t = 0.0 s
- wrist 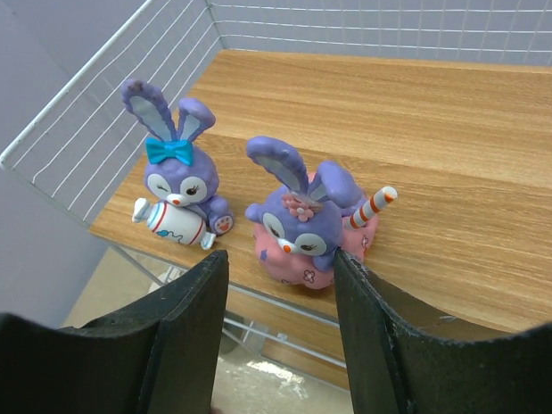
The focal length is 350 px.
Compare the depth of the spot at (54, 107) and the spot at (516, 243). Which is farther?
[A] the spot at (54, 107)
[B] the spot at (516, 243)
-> [A] the spot at (54, 107)
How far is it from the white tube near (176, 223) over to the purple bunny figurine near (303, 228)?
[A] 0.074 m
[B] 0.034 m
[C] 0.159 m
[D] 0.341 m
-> [A] 0.074 m
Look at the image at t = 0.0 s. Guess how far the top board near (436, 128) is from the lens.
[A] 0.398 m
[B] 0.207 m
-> [B] 0.207 m
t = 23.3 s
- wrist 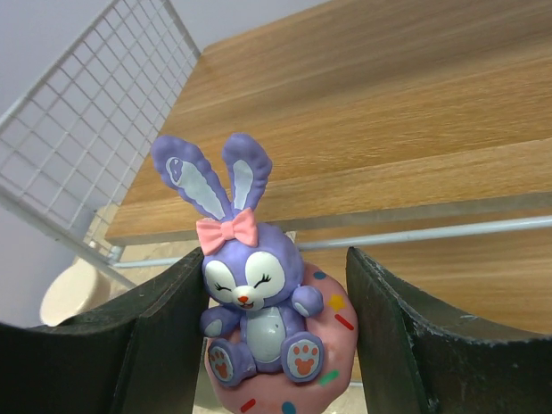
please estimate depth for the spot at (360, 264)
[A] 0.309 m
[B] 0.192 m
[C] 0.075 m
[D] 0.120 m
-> [D] 0.120 m
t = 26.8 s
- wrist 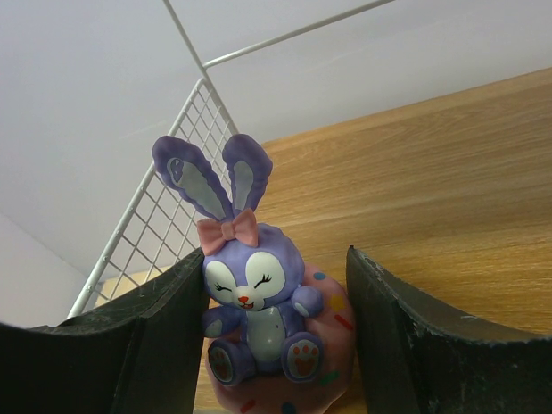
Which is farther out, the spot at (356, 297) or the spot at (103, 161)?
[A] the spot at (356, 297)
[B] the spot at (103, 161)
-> [B] the spot at (103, 161)
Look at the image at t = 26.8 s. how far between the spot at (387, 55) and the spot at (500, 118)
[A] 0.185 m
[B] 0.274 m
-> [A] 0.185 m
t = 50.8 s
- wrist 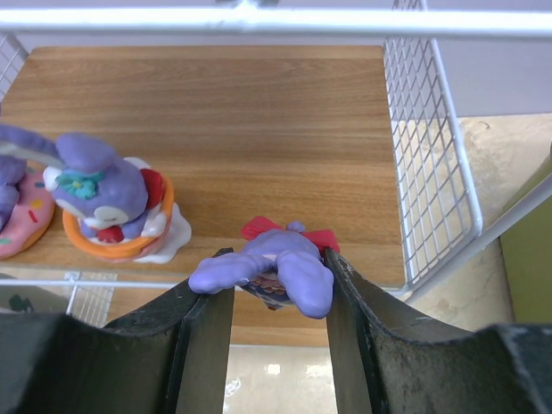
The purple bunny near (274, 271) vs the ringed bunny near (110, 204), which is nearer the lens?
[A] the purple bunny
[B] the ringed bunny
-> [A] the purple bunny
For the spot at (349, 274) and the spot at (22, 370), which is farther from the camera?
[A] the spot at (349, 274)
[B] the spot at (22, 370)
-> [A] the spot at (349, 274)
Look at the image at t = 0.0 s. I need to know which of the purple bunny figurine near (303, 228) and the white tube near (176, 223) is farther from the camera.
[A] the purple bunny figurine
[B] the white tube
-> [B] the white tube
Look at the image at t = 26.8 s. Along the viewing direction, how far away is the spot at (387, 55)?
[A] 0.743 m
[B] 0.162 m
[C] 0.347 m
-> [C] 0.347 m
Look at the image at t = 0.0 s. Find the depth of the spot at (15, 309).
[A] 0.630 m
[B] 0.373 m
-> [A] 0.630 m
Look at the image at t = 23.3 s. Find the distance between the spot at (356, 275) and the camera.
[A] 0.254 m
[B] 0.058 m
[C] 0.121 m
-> [C] 0.121 m
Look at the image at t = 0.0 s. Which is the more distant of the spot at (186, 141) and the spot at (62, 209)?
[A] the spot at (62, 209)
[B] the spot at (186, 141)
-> [A] the spot at (62, 209)
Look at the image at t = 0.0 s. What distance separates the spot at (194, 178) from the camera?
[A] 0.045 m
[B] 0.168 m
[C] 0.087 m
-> [B] 0.168 m
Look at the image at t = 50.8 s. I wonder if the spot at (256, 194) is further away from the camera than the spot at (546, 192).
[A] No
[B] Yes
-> [B] Yes
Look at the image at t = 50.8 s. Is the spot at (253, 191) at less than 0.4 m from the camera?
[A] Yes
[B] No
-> [A] Yes
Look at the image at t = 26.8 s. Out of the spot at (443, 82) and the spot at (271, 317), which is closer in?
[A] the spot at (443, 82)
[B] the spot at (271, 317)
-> [B] the spot at (271, 317)
